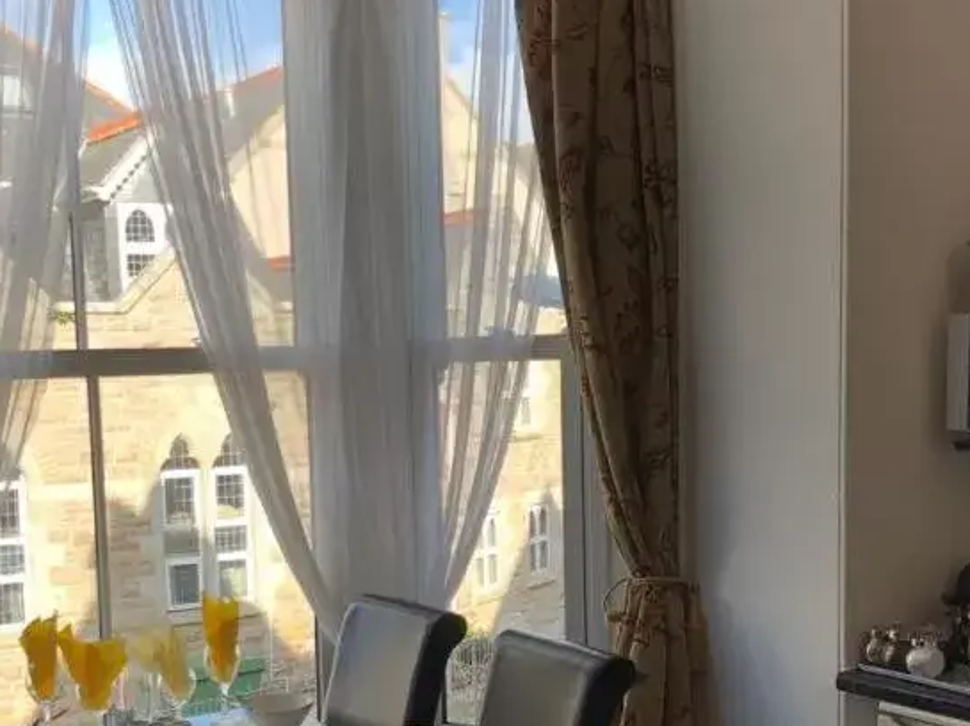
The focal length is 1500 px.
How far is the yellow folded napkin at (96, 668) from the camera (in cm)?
279.1
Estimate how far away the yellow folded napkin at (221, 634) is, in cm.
299.8
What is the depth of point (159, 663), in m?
2.893
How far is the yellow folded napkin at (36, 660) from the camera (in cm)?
278.9
